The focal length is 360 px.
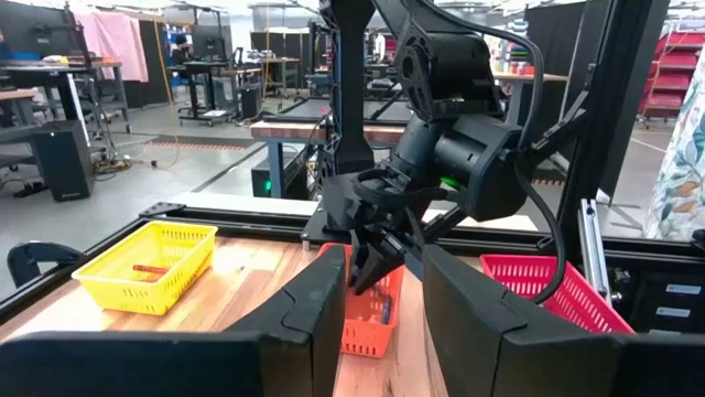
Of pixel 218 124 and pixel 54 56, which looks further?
pixel 218 124

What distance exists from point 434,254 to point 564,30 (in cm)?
430.8

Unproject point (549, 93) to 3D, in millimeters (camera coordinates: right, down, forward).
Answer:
(2010, -1118, 3663)

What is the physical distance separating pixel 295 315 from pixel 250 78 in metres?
5.941

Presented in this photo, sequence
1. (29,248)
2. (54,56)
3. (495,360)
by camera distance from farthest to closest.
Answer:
(54,56)
(29,248)
(495,360)

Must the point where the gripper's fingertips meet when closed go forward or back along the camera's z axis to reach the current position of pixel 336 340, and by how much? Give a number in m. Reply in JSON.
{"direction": "back", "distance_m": 0.028}

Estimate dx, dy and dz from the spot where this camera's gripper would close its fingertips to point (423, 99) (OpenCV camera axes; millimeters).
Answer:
(48, -104, 190)

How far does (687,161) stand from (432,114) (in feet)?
8.143

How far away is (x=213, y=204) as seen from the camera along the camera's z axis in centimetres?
73.4

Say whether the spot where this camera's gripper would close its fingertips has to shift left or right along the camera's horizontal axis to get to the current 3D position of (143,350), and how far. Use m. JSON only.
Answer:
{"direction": "left", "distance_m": 0.030}

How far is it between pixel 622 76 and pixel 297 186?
6.078 feet

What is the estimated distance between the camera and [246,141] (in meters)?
4.627

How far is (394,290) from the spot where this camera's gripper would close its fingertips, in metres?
0.354

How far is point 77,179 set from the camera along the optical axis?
2.906 m

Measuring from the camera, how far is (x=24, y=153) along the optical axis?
10.633 ft

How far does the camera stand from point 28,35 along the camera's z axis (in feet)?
10.292

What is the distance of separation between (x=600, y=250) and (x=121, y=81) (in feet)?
19.442

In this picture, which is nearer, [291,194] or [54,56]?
[291,194]

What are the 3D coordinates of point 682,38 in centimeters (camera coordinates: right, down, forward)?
(369.7, -184.0, 399.4)

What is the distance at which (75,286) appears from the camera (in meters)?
0.491

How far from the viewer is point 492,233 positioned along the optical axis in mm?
618

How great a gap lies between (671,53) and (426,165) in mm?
5563

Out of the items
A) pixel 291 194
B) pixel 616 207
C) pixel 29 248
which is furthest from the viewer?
pixel 616 207

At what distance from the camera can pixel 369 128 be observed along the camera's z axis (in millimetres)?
1580

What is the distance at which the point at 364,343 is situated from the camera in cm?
37.4

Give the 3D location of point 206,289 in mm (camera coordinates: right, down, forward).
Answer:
(-204, 121, 490)

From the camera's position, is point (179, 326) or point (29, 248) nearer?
point (179, 326)
